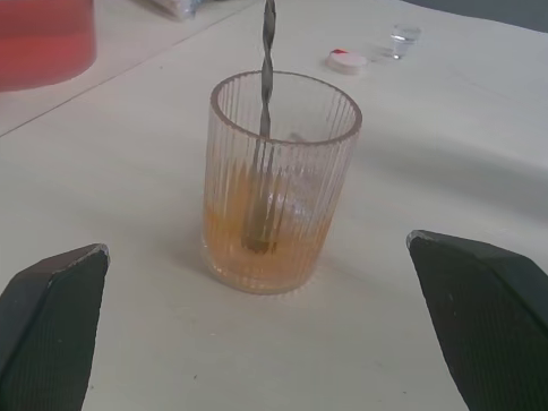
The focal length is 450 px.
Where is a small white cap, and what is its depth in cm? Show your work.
Location: (343, 61)
Edges: (327, 58), (364, 67)
Size in pixels = sqrt((364 - 327)**2 + (67 - 58)**2) = 38 px
Physical size ~ 3.8 cm
Distance = focal length * physical size / size in pixels = 450 * 3.8 / 38 = 45.0 cm
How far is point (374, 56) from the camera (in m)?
0.480
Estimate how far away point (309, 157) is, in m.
0.181
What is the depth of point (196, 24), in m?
0.518
